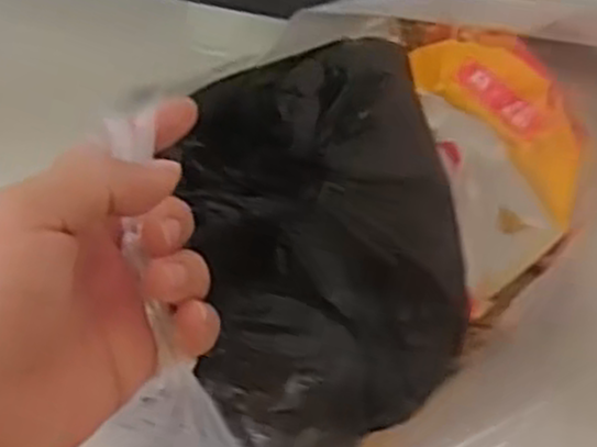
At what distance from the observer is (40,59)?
1225 millimetres

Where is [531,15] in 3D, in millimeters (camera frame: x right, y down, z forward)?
(116, -104, 443)

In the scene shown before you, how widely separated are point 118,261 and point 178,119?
63mm

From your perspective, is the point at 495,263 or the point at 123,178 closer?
the point at 123,178

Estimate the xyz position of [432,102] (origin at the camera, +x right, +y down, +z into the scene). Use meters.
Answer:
(0.084, -0.076, 0.554)

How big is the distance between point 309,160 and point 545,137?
6.08 inches

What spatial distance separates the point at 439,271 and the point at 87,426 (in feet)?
0.815

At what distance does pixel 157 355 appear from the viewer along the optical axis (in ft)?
0.993

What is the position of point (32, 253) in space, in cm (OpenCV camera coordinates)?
(-7.7, 0.9, 24.7)

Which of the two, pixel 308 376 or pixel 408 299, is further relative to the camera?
pixel 408 299

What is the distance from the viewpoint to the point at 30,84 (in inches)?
48.04

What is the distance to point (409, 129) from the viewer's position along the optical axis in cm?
48.4

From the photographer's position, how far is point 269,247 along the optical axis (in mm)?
442

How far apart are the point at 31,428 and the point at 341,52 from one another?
298 mm

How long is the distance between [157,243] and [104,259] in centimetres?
2.1

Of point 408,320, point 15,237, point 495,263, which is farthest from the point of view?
point 495,263

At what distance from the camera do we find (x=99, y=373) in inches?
10.95

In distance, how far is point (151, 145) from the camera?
319 millimetres

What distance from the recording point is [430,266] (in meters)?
0.470

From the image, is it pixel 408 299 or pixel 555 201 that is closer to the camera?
pixel 408 299

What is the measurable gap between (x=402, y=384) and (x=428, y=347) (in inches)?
1.00

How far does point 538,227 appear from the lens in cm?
52.6

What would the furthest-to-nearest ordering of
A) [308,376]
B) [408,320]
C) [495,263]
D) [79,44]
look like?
[79,44], [495,263], [408,320], [308,376]
